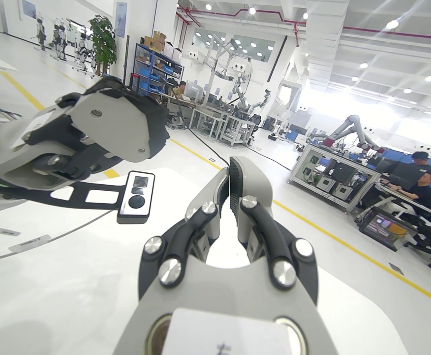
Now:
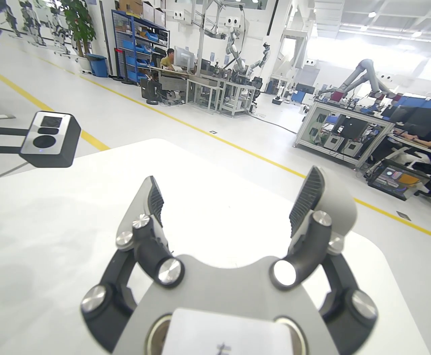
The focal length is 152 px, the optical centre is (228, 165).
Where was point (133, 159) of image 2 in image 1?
hidden
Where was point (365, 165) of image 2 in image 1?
[355, 209]
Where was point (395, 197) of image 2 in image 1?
[386, 247]
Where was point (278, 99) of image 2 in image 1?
[274, 135]
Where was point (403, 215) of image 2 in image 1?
[396, 268]
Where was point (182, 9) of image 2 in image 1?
[197, 51]
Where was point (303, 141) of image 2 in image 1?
[297, 179]
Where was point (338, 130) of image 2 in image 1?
[330, 172]
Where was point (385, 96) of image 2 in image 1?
[371, 148]
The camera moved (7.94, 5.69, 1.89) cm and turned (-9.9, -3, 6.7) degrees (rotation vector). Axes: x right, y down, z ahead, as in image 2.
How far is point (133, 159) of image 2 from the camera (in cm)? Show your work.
In image 1: hidden, so can't triangulate
Estimated depth ≈ 58.4 cm
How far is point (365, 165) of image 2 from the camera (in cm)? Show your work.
In image 1: (355, 209)
Lens distortion: small
With the camera's turn undone = (355, 209) rotated by (9.9, 3, -6.7) degrees = (368, 167)
Disparity in x = 368 − 365 = 3 px, too small to triangulate
Estimated depth ≈ 273.9 cm
